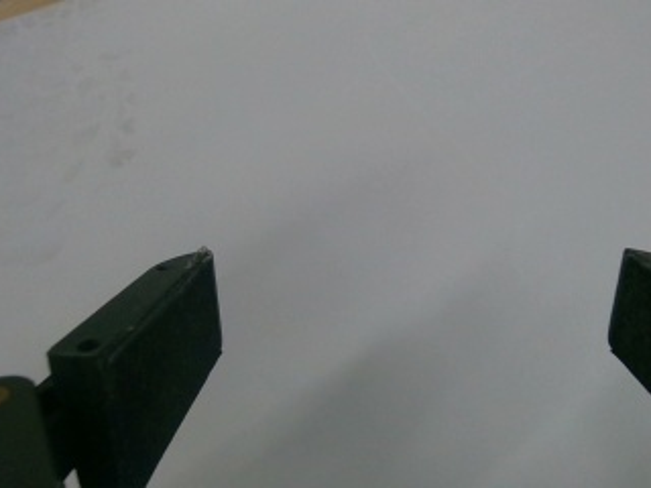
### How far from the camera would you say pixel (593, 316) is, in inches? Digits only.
5.5

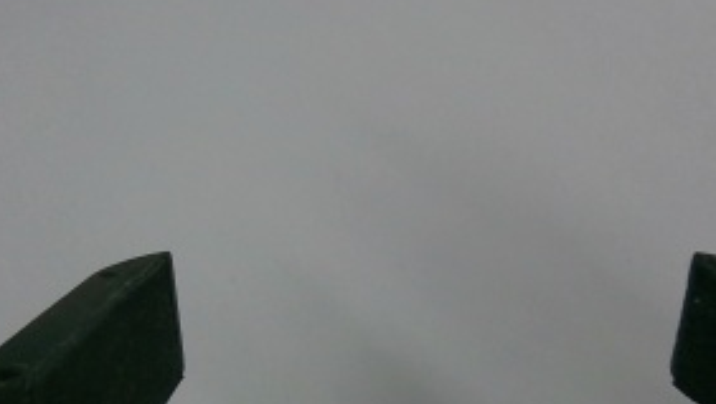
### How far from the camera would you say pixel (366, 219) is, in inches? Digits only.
7.0

